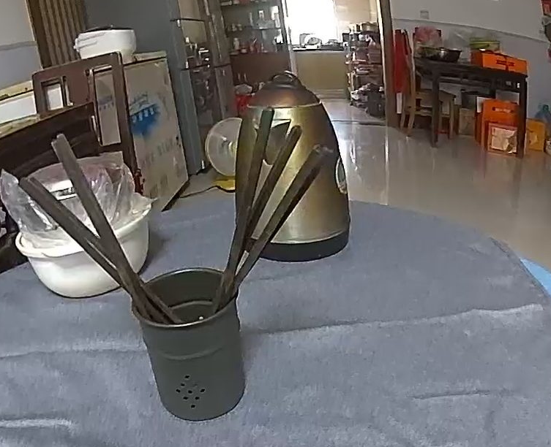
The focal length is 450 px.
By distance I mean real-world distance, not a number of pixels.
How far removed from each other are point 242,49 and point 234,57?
12.4 cm

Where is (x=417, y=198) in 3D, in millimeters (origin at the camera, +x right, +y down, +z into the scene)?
(837, -182, 2586)

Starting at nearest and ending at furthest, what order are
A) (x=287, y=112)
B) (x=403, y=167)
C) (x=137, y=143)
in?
(x=287, y=112) < (x=137, y=143) < (x=403, y=167)

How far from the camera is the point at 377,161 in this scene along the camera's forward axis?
10.782 feet

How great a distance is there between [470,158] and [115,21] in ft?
9.24

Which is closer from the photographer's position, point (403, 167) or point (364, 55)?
point (403, 167)

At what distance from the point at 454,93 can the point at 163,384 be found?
4524mm

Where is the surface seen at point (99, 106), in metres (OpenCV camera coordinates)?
(-0.648, -0.488, 1.631)

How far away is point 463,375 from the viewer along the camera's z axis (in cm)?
37.9

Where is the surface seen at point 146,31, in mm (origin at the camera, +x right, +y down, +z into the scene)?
(-765, -1328, 2732)

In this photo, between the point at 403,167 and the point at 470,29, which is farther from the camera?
the point at 470,29

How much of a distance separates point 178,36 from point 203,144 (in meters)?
0.78

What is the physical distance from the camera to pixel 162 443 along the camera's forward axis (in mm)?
316

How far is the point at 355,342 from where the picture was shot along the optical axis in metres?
0.43

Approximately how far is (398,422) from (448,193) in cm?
256.7

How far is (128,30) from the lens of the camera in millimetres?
2225

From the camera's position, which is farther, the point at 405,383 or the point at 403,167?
the point at 403,167

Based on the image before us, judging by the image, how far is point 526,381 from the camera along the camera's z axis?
1.195 feet

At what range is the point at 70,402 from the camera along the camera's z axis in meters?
0.36

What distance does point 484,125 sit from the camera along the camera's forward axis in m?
3.88

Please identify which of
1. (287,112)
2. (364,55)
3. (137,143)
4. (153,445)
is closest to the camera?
(153,445)

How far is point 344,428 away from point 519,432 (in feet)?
0.51

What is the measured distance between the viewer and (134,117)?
6.892 ft
